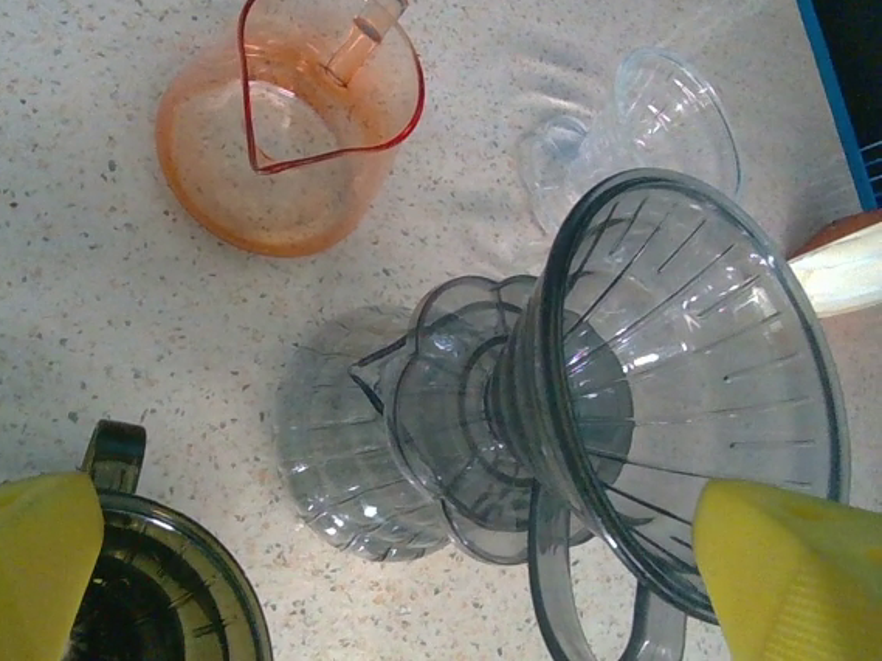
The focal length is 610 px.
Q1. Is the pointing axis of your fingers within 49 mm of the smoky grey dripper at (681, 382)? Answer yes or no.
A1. No

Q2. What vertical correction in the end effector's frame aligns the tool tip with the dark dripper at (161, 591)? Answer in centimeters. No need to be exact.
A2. In the gripper's own frame, the vertical correction needed to align with the dark dripper at (161, 591) is 8 cm down.

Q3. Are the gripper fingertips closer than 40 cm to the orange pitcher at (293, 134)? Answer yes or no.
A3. Yes

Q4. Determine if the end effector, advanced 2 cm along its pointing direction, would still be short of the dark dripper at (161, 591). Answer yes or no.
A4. Yes

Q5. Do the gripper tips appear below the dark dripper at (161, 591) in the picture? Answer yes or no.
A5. No.

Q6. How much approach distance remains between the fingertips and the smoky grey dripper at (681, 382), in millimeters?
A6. The approach depth from the fingertips to the smoky grey dripper at (681, 382) is about 89 mm.

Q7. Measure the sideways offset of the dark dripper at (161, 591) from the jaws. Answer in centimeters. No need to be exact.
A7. Measured left/right from the fingertips, the dark dripper at (161, 591) sits 7 cm left.

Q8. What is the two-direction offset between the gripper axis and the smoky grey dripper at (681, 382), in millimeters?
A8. In the gripper frame, pointing the fingers straight at the smoky grey dripper at (681, 382) calls for a shift of 90 mm right and 39 mm down.

